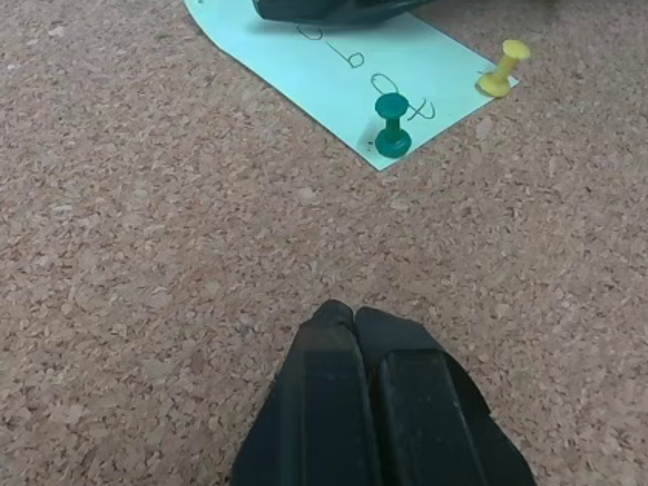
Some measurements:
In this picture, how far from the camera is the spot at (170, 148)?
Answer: 0.132 metres
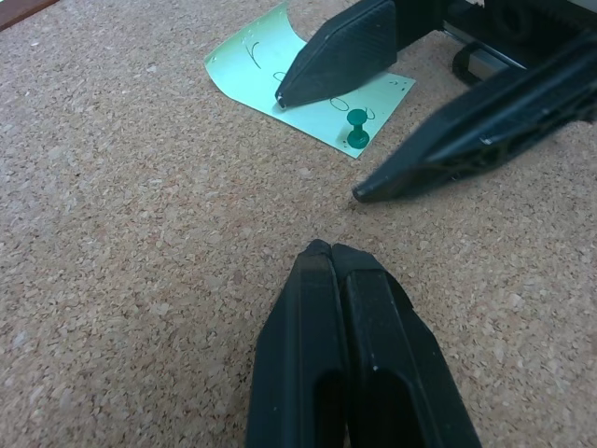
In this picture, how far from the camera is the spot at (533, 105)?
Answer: 0.091 metres
